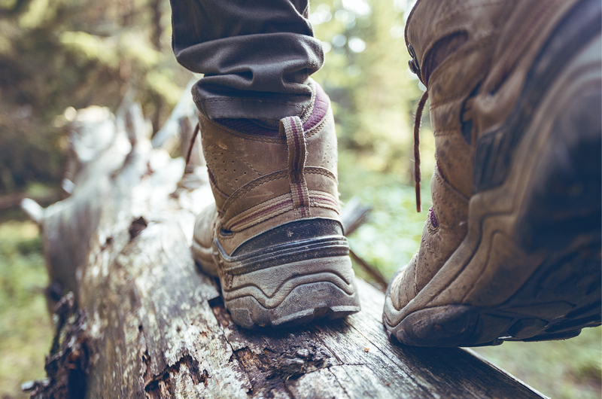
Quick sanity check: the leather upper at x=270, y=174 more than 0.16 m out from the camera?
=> yes
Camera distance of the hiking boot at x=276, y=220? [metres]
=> 0.285
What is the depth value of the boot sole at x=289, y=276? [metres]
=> 0.269
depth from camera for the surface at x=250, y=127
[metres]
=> 0.292
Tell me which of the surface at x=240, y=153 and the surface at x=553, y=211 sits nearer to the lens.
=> surface at x=553, y=211
